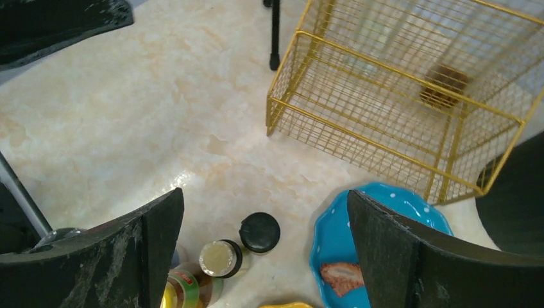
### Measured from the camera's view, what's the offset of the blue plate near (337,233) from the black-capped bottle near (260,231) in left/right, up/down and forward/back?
Right by 101 millimetres, down by 29 millimetres and forward by 92 millimetres

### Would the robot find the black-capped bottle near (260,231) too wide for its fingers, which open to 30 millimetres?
Yes

